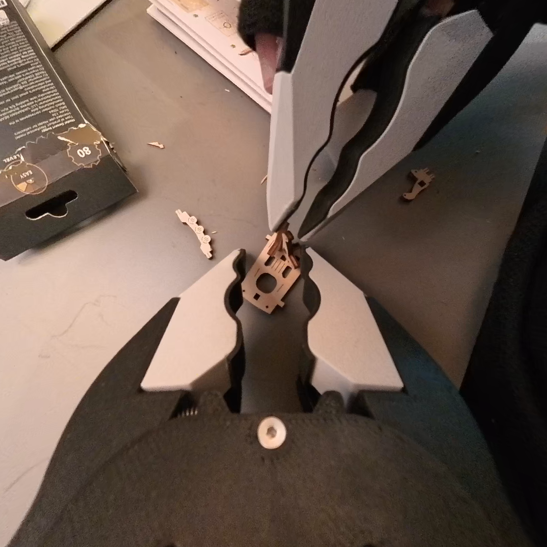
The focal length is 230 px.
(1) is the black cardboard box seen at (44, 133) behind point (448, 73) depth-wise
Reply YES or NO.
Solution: YES
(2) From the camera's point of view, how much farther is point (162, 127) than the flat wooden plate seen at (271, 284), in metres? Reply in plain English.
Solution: 0.027m more distance.
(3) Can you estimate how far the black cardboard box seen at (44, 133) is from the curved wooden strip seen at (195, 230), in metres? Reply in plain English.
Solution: They're about 0.107m apart.
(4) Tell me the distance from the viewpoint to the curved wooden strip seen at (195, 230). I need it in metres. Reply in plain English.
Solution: About 0.156m.
